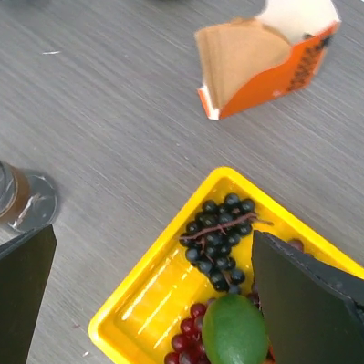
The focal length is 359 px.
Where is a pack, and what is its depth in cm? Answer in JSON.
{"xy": [265, 59], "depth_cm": 43.2}
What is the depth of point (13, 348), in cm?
11.0
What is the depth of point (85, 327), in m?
0.451
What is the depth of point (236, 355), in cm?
32.7
